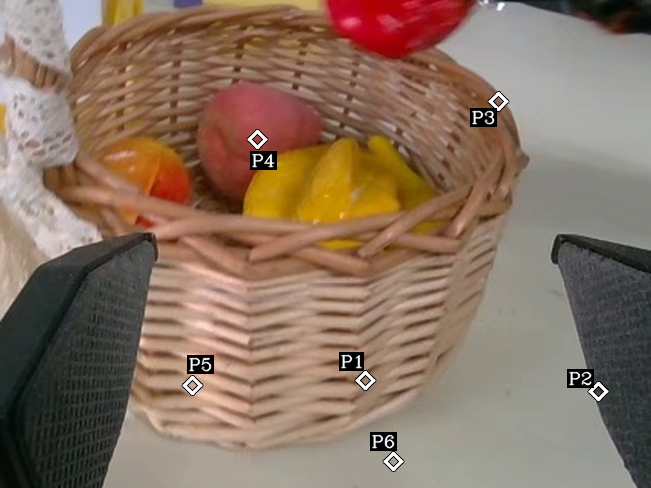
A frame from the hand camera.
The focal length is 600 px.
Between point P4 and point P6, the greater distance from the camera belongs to point P4.
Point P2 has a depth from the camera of 9.5 centimetres.
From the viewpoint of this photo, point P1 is 22.2 centimetres away.
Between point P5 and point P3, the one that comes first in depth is point P5.
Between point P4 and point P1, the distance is 14.3 centimetres.
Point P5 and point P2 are 14.7 centimetres apart.
